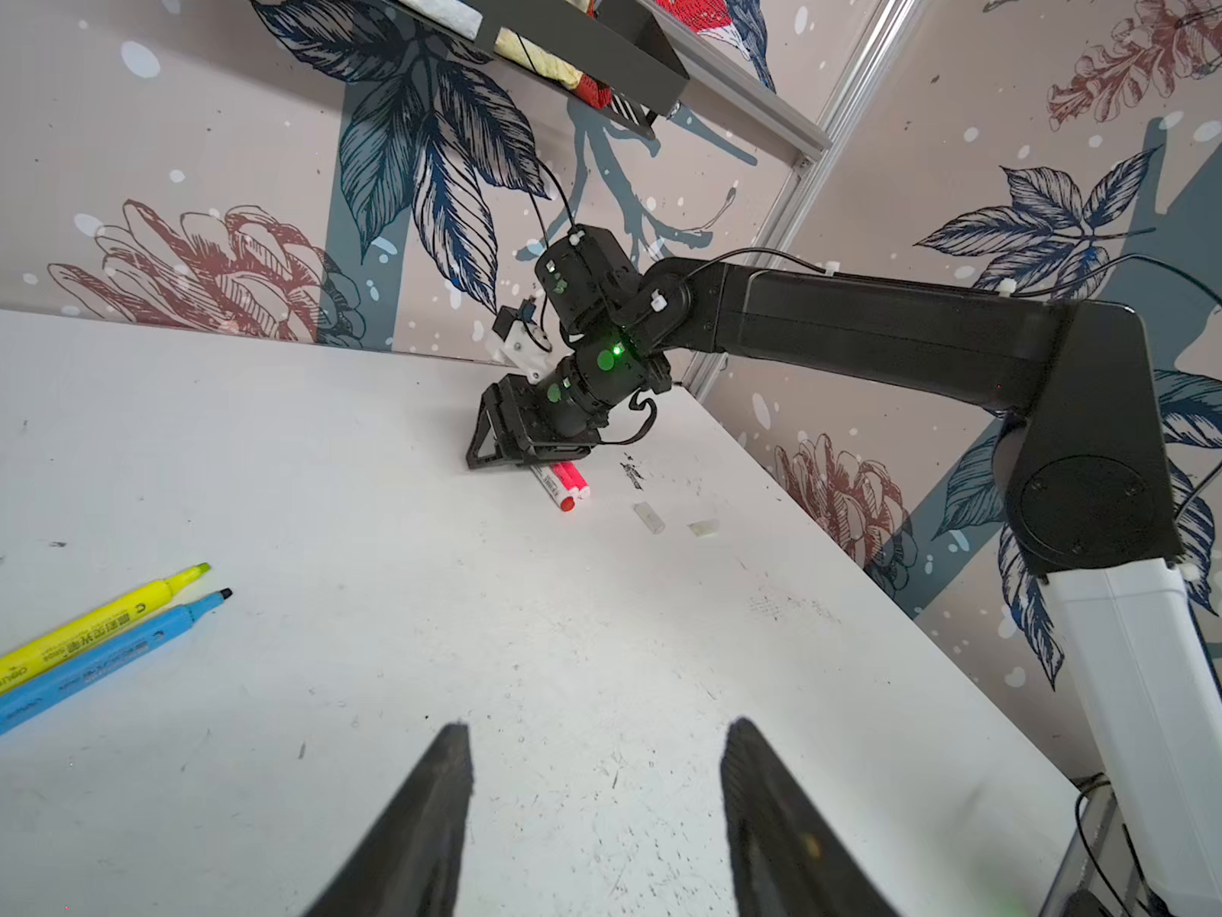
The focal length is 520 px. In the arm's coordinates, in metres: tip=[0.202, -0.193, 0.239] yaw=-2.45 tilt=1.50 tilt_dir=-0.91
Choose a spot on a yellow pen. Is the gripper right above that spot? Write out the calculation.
Yellow pen: pixel (63, 646)
Spot straight below the gripper: below the picture
Offset right in the picture ≈ -0.198 m
Offset up in the picture ≈ 0.125 m
Picture right, in the arm's axes = (cos(yaw), sin(yaw)) = (cos(-2.45), sin(-2.45)) = (-0.770, -0.638)
Picture up, in the arm's axes = (-sin(yaw), cos(yaw)) = (0.638, -0.770)
Move = offset right × picture right + offset up × picture up = -0.198 × (-0.770, -0.638) + 0.125 × (0.638, -0.770) = (0.232, 0.030) m
New position = tip + move = (0.202, -0.193) + (0.232, 0.030) = (0.434, -0.163) m
Length of the move = √(0.232² + 0.030²) = 0.234 m
Lined up (within 0.02 m)? 0.234 ≥ 0.02, so no
